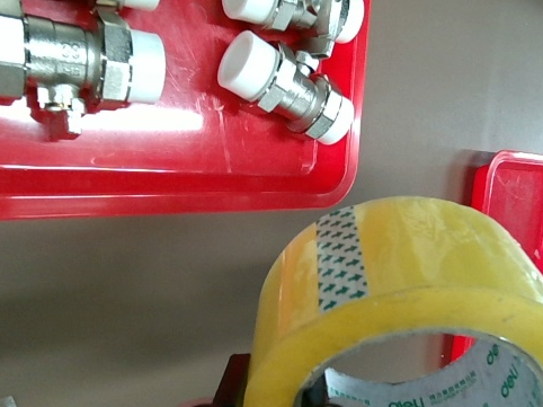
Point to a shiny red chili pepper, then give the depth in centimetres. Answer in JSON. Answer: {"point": null, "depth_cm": null}
What's the range from the camera to the tape at (425, 310) in centimetres? Answer in JSON. Answer: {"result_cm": 10.6}
Depth estimate for pixel (126, 17), please. In centimetres, please. Answer in JSON. Answer: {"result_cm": 28.0}
